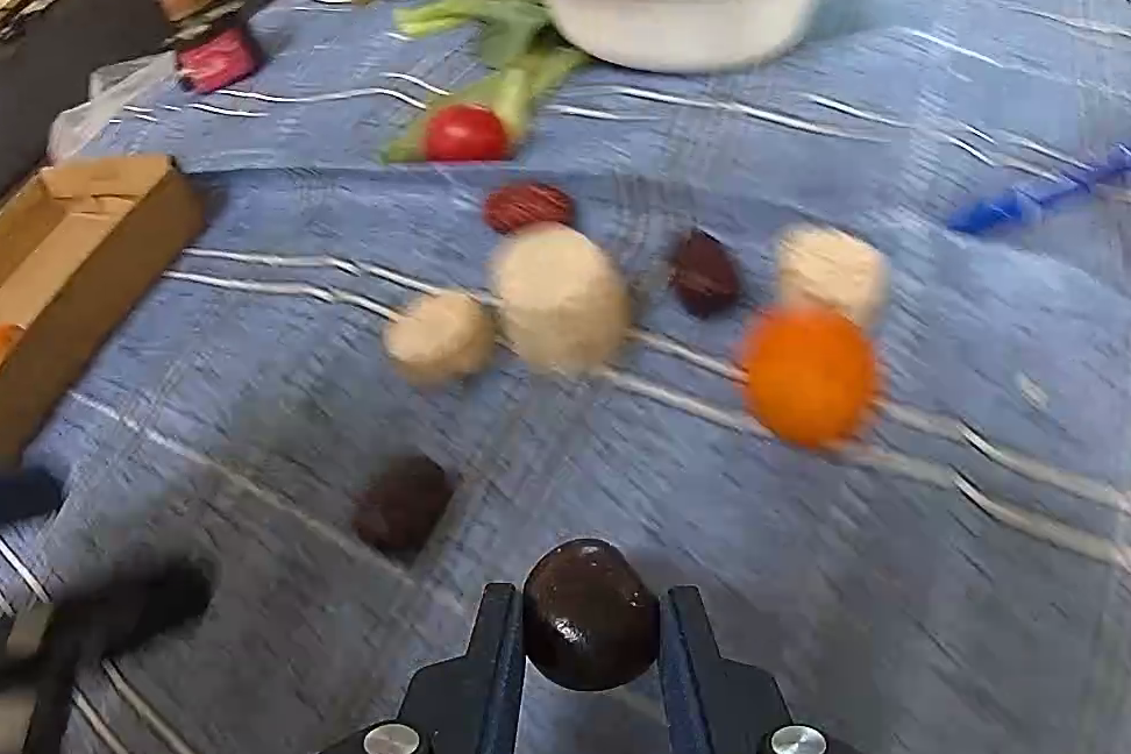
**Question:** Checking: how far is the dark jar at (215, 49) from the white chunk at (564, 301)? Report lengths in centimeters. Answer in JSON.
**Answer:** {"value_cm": 40.9}

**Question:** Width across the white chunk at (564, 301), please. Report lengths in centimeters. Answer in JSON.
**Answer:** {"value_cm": 3.2}

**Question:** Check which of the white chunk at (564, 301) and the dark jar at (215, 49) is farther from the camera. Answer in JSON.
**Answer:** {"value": "dark jar"}

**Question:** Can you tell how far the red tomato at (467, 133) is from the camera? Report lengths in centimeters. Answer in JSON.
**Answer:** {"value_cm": 24.6}

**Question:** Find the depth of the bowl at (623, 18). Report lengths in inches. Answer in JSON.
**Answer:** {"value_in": 9.8}

